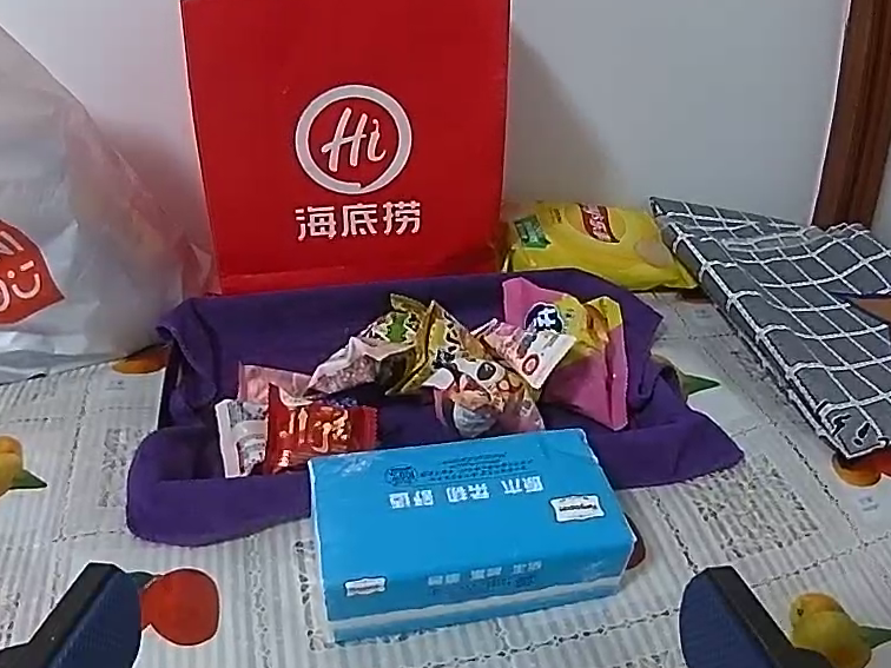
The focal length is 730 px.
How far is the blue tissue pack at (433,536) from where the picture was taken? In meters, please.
Roughly 0.340 m from the viewpoint.
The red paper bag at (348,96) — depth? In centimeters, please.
I'd estimate 48.5 cm.
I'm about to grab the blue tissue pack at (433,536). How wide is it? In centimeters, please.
My estimate is 9.3 cm.
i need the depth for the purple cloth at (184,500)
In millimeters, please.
Roughly 393 mm.
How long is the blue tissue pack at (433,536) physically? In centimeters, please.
close to 15.2 cm
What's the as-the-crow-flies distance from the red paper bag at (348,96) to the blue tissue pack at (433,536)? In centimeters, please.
I'd say 31.5 cm.
